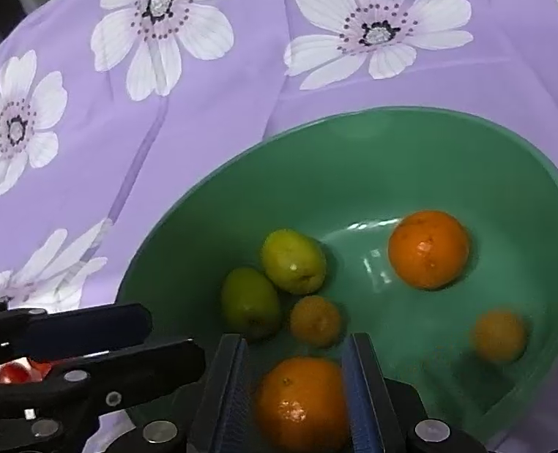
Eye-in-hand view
Q1. So which is further, pixel [142, 376] or pixel [428, 9]?
A1. pixel [428, 9]

Q2. For pixel [412, 165] and pixel [58, 97], which is farther from the camera?
A2. pixel [58, 97]

Q3. Between pixel [547, 202] and pixel [198, 110], which is further from where the shot was taken?
A3. pixel [198, 110]

Q4. What's the camera's distance to pixel [257, 114]? I need it in millimeters. Leave out the unit.
A4. 463

Q5. distance from pixel [142, 376] to pixel [198, 110]? I need it in millimeters. Leave out the unit.
A5. 456

